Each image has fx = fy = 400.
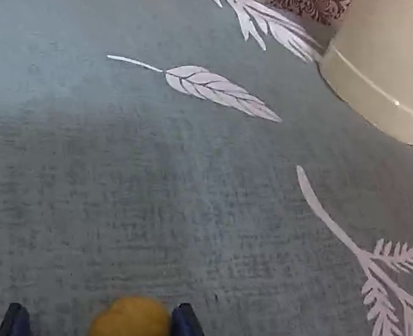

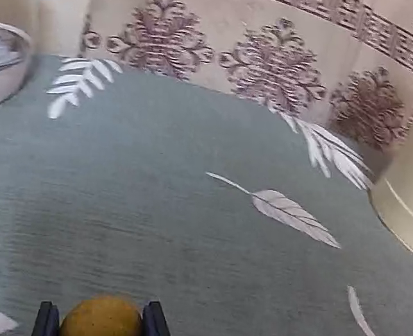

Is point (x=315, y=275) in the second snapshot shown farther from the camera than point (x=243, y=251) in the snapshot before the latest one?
yes
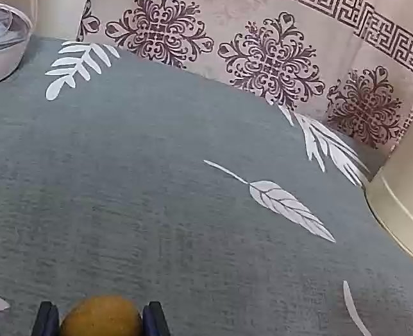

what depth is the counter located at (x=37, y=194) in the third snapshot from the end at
14.7cm
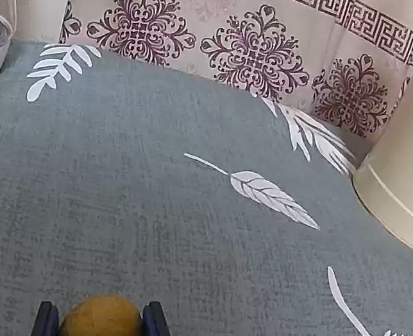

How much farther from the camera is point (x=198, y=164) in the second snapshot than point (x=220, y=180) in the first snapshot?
11.8cm
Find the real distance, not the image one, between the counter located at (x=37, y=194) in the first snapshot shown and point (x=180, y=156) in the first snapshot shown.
7.1cm
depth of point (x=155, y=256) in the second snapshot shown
20.9cm
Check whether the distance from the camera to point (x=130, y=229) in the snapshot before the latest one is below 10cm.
no
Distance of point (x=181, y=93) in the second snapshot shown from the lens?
41.6cm
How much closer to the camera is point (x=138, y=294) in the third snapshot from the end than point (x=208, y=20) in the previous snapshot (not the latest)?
29.3cm
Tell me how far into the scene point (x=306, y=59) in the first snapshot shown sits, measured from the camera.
36.5cm
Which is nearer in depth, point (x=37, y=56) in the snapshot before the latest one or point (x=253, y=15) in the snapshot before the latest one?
point (x=37, y=56) in the snapshot before the latest one
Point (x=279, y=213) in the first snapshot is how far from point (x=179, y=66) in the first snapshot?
12.4cm
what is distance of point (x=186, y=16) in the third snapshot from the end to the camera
46.8cm
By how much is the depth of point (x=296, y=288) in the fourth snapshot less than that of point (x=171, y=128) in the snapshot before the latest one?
9.3cm
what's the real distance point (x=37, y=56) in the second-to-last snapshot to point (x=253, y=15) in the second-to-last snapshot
27.2cm
